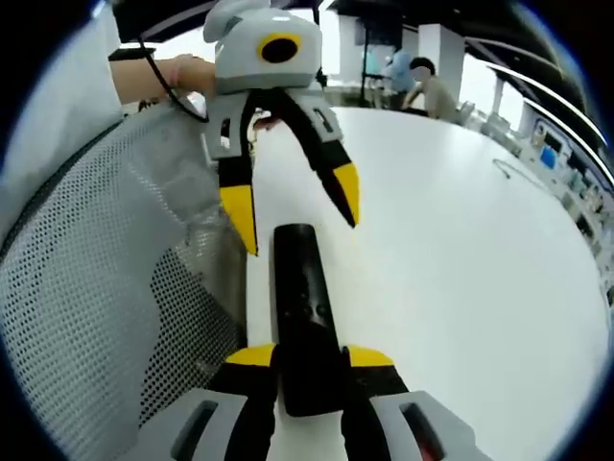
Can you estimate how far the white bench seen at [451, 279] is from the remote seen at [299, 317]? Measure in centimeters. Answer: Approx. 14.2 cm
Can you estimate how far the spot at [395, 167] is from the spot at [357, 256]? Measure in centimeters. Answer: Approx. 19.8 cm
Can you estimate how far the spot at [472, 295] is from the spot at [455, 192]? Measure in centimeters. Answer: Approx. 18.1 cm
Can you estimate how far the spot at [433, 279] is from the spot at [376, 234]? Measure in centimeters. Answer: Approx. 7.0 cm
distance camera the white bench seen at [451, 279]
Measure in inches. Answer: Approx. 6.0 in
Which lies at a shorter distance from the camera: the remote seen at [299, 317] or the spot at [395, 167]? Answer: The remote seen at [299, 317]
